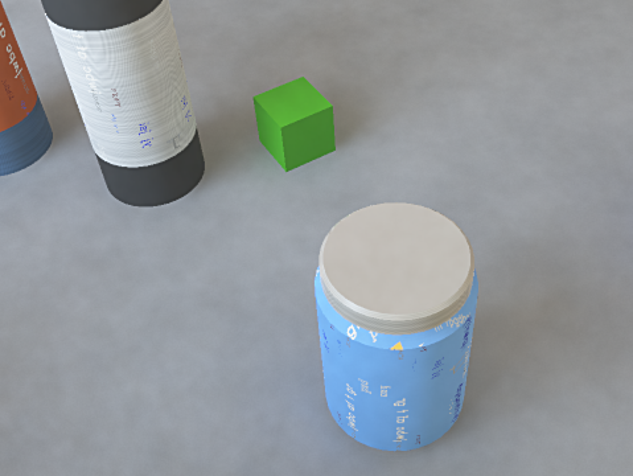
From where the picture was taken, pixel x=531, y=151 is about 0.600 meters away.
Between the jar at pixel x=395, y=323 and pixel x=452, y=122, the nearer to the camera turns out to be the jar at pixel x=395, y=323.
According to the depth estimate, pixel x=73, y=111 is 0.669 meters from the camera.
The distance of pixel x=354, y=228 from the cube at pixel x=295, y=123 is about 0.203 meters.
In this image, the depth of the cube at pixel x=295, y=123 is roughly 0.574 meters.
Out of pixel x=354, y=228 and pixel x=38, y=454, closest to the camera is pixel x=354, y=228.
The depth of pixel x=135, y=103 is 0.518 meters.
